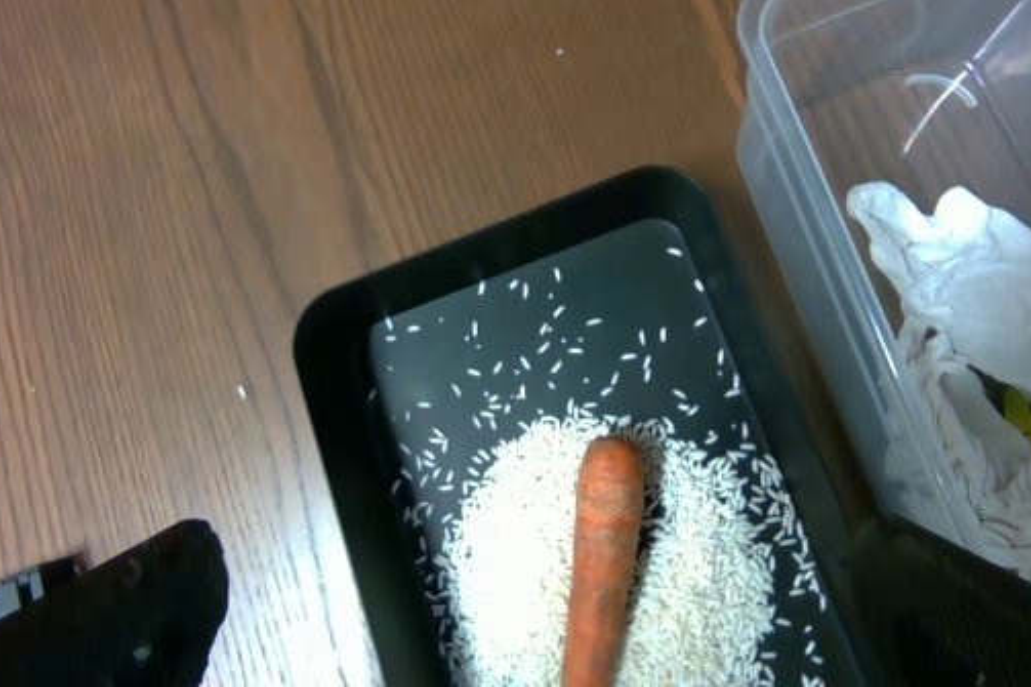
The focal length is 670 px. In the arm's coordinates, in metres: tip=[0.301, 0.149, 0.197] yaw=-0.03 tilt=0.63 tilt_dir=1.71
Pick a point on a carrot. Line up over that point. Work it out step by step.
Carrot: at (611, 485)
Spot straight below the gripper: (583, 474)
Offset right in the image ≈ 0.011 m
Offset up in the image ≈ -0.004 m
Image right, in the arm's axes = (cos(yaw), sin(yaw)) = (cos(-0.03), sin(-0.03)) = (1.000, -0.030)
Image up, in the arm's axes = (-sin(yaw), cos(yaw)) = (0.030, 1.000)
Move = offset right × image right + offset up × image up = 0.011 × (1.000, -0.030) + (-0.004) × (0.030, 1.000) = (0.011, -0.004) m
New position = tip + move = (0.301, 0.149) + (0.011, -0.004) = (0.312, 0.145) m
Length of the move = √(0.011² + (-0.004)²) = 0.012 m
Lined up before the move (within 0.02 m)? 0.012 < 0.02, so yes
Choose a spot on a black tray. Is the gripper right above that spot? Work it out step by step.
Black tray: at (597, 234)
Spot straight below the gripper: (583, 474)
Offset right in the image ≈ 0.006 m
Offset up in the image ≈ 0.107 m
Image right, in the arm's axes = (cos(yaw), sin(yaw)) = (cos(-0.03), sin(-0.03)) = (1.000, -0.030)
Image up, in the arm's axes = (-sin(yaw), cos(yaw)) = (0.030, 1.000)
Move = offset right × image right + offset up × image up = 0.006 × (1.000, -0.030) + 0.107 × (0.030, 1.000) = (0.009, 0.107) m
New position = tip + move = (0.301, 0.149) + (0.009, 0.107) = (0.310, 0.256) m
Length of the move = √(0.009² + 0.107²) = 0.107 m
Lined up (within 0.02 m)? 0.107 ≥ 0.02, so no
